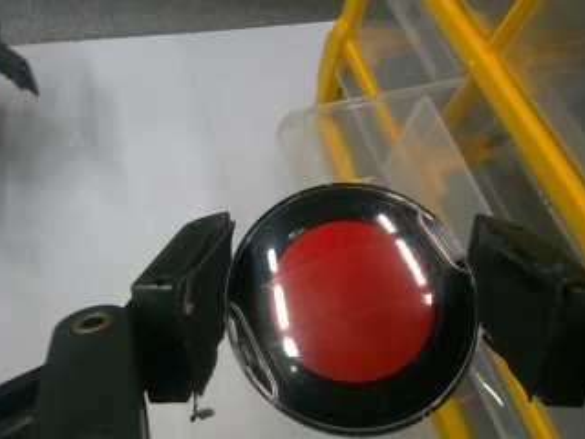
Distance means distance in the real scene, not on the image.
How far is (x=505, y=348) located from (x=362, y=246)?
35 millimetres

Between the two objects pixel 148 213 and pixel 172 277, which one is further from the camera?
pixel 148 213

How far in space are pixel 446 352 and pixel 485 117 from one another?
0.681 ft

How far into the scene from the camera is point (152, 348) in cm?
6.9

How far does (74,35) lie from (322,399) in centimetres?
147.7

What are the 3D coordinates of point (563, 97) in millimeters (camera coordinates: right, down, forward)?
(116, -52, 163)

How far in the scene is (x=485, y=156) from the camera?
0.275 metres

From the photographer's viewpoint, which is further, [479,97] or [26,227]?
[26,227]

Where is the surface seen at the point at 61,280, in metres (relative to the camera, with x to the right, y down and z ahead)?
(-0.187, 0.050, 0.329)

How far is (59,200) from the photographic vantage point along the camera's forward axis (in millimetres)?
359

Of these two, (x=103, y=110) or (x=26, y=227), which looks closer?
(x=26, y=227)

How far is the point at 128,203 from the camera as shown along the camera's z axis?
36.6 cm

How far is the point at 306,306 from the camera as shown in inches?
3.13

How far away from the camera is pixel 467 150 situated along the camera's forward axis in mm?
277

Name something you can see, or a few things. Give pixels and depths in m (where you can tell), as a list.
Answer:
- disc (350, 319): 0.078 m
- open drawer (381, 145)
- white bench (123, 138): 0.395 m

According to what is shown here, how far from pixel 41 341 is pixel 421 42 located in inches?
13.28

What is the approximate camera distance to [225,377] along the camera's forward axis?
0.312 m

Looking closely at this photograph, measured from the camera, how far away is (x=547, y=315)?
66mm
